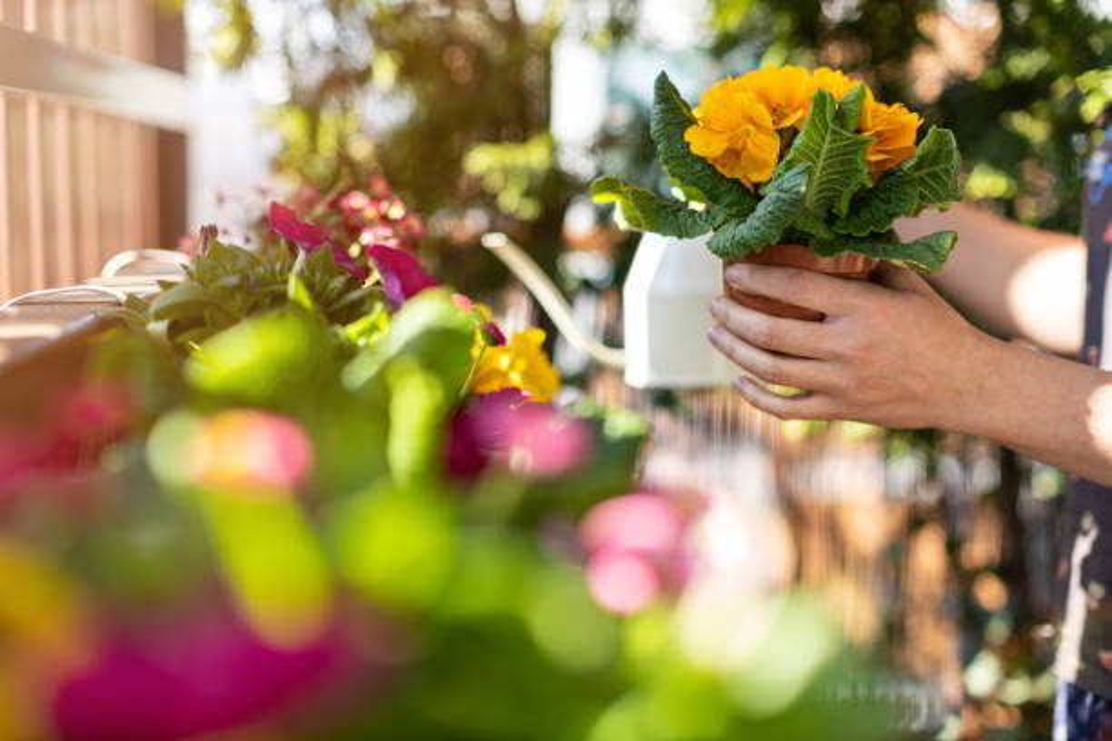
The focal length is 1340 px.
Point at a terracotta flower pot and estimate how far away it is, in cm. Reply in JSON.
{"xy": [796, 260], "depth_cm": 88.1}
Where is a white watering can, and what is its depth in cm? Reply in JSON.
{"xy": [645, 313], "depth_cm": 93.8}
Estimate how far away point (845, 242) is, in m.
0.847
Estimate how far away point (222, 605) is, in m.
0.432
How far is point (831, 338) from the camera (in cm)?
92.4
